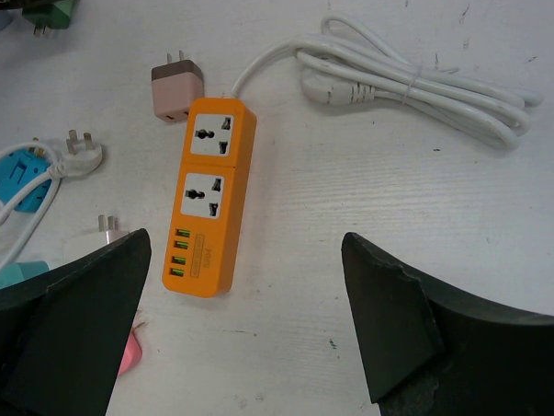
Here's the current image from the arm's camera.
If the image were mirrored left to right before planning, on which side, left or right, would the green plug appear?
Right

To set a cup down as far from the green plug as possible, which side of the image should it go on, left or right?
Right

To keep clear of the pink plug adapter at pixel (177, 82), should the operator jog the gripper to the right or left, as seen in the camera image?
Right

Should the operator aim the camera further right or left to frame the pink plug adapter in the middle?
Left

